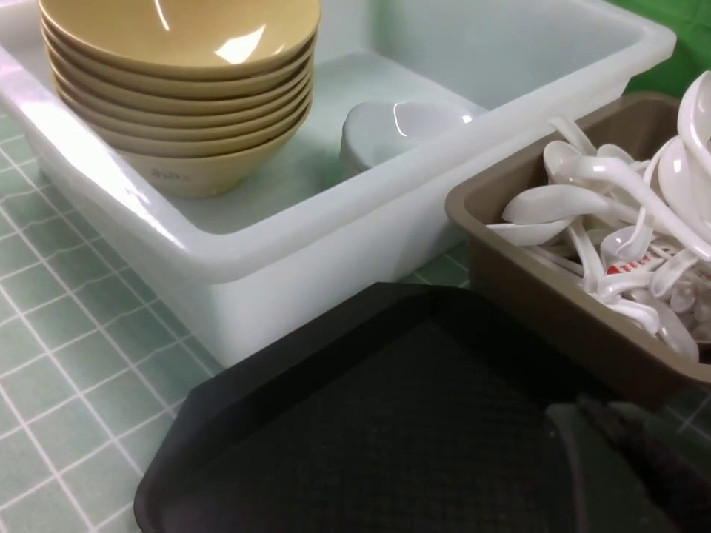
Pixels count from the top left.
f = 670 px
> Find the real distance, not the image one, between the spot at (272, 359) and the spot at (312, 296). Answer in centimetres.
Somewhere around 5.2cm.
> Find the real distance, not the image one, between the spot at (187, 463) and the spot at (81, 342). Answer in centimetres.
Somewhere around 14.3cm.
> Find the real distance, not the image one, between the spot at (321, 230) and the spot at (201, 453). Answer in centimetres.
Somewhere around 16.2cm.
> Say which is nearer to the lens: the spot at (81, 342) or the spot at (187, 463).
The spot at (187, 463) is in front.
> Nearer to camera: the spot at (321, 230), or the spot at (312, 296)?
Looks like the spot at (321, 230).
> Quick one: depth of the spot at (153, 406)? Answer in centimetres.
It's roughly 45.9cm from the lens.
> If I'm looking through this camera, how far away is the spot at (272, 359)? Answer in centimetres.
It's about 45.4cm away.
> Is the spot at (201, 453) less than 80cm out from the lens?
Yes
